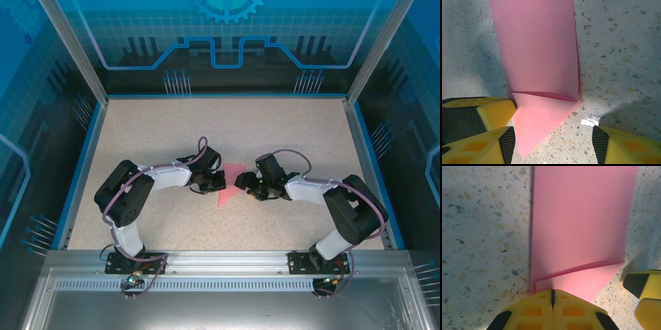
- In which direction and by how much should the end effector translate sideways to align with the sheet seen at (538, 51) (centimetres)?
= 1.3 left
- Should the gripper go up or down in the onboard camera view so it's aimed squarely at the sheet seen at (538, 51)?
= up
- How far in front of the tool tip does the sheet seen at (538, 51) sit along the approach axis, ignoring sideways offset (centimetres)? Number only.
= 4.7
